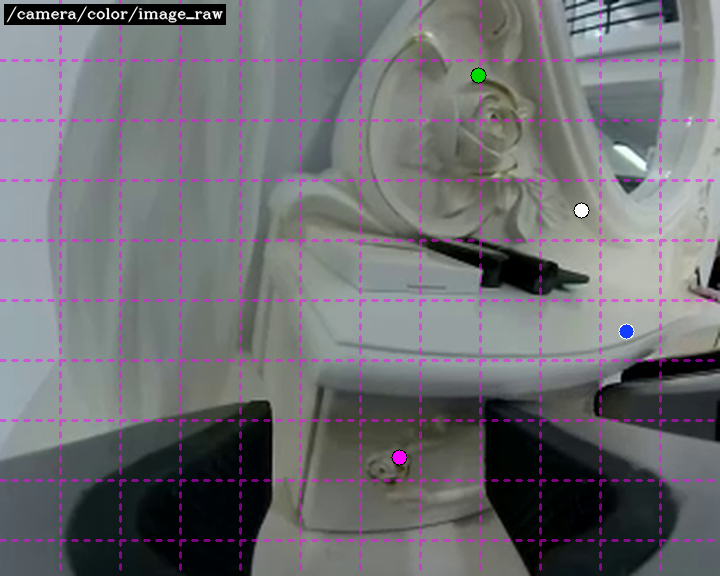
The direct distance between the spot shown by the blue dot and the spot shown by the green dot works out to 18.3 cm.
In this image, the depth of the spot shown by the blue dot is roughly 14.0 cm.
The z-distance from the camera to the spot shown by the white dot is 27.1 cm.
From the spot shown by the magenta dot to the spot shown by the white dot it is 27.9 cm.
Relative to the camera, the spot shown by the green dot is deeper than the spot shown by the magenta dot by 8.5 cm.
